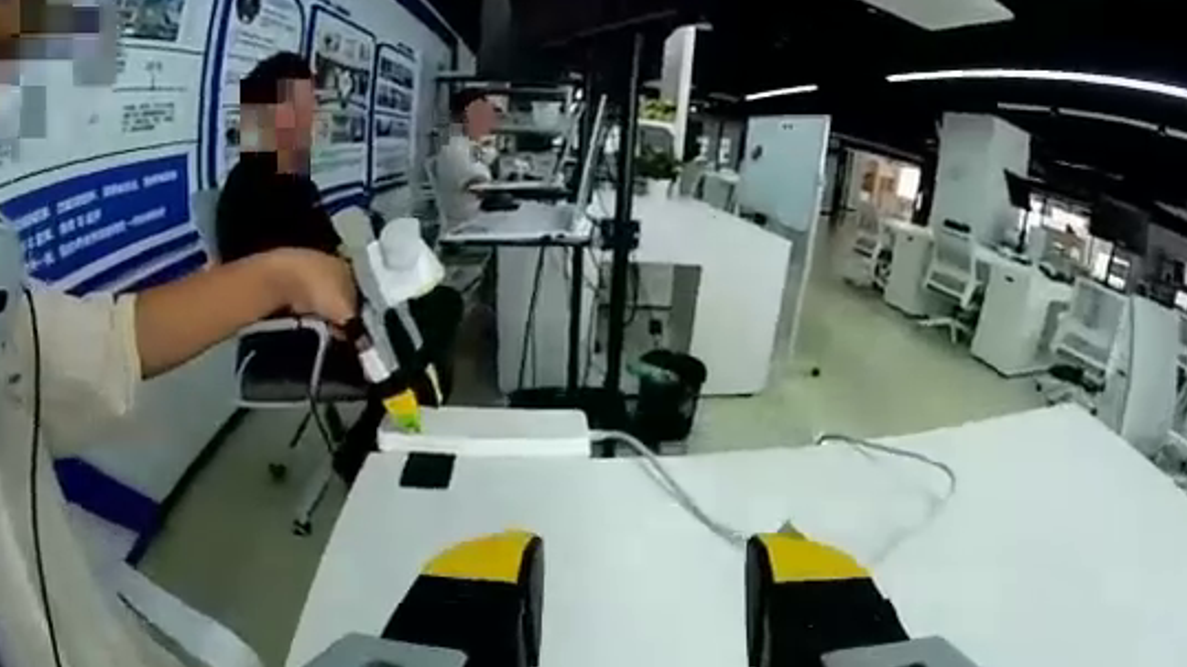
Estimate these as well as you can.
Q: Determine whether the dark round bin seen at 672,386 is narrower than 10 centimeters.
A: No
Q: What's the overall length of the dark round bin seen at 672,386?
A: About 34 centimeters
